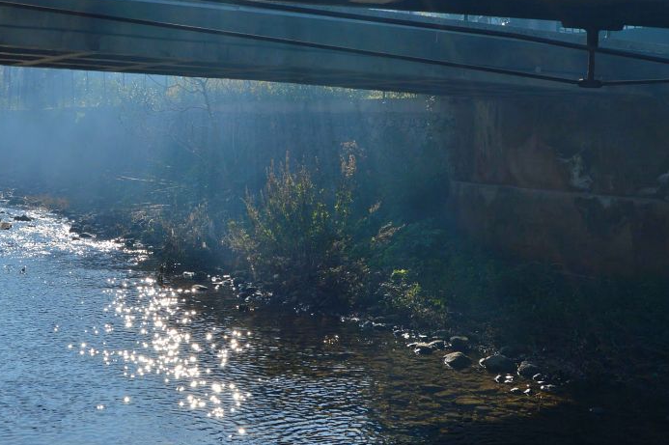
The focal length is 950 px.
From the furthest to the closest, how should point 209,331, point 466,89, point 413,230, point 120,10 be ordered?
point 413,230 → point 466,89 → point 209,331 → point 120,10

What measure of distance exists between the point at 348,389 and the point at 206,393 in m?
2.16

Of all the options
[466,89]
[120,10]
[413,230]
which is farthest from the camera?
[413,230]

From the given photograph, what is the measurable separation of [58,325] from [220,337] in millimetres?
3137

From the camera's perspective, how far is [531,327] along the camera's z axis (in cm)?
1844

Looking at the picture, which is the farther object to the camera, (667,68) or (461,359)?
(667,68)

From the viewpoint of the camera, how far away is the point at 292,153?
3392 cm

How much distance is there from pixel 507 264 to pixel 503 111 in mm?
3899

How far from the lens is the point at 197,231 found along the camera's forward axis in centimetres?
2779

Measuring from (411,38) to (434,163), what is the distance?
1006cm

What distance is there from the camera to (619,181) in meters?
20.8

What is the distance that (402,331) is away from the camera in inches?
737

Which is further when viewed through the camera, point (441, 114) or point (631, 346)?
point (441, 114)

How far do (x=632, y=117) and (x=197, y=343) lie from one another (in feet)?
34.2

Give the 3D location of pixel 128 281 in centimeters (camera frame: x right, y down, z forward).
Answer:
(-498, 143, 2281)

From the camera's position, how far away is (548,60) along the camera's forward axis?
20.2m

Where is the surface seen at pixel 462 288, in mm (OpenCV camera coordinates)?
(2788, 1424, 21311)

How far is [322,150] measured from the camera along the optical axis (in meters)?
32.9

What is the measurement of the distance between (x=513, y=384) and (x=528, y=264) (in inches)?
271

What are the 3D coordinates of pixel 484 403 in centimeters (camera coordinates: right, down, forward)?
(215, 262, 1425)

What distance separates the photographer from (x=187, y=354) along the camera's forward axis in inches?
640

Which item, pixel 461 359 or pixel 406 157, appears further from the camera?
pixel 406 157

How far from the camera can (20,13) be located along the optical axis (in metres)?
14.3
